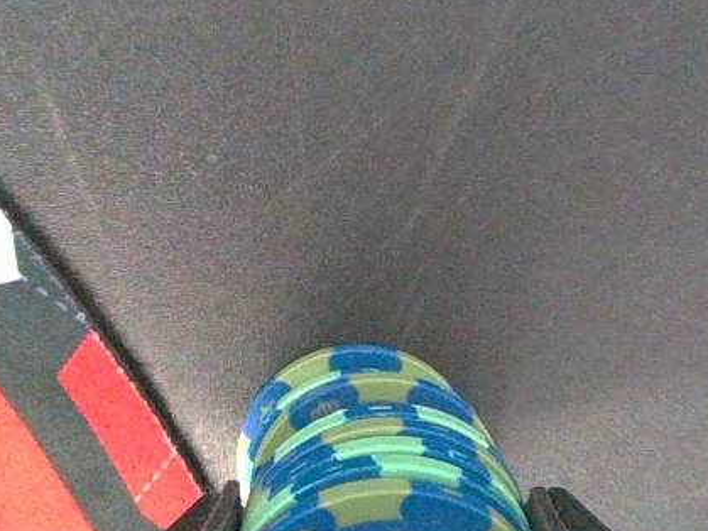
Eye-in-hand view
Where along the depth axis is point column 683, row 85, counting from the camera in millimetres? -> Around 100 mm
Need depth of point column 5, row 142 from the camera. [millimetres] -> Around 97 mm
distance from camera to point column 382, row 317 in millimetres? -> Around 105 mm
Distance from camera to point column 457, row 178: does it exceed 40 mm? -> Yes
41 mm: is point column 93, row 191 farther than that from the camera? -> Yes
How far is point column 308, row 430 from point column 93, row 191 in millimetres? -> Around 48 mm
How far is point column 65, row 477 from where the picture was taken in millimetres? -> Around 107 mm
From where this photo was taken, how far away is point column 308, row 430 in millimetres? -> Around 87 mm
